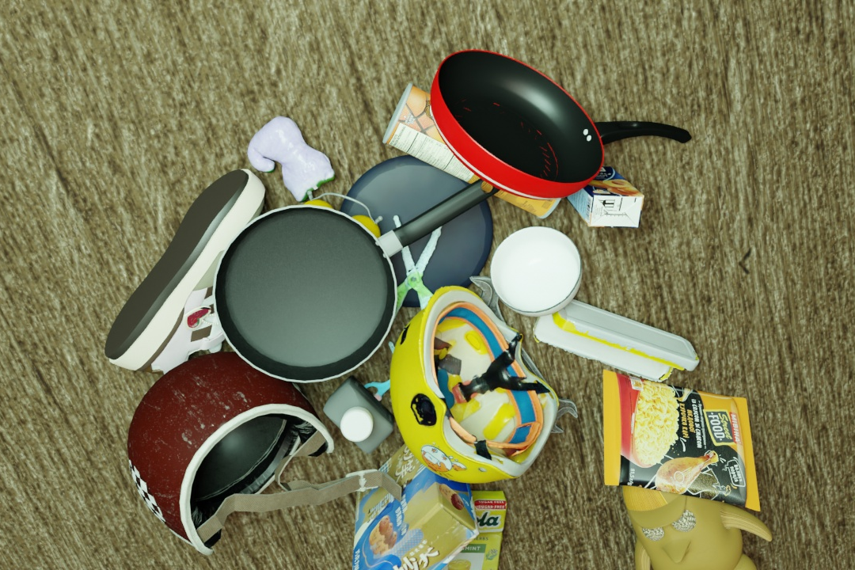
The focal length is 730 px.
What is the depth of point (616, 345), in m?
0.919
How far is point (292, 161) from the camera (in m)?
0.857
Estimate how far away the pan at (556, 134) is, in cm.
84.3
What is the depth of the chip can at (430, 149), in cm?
86.8
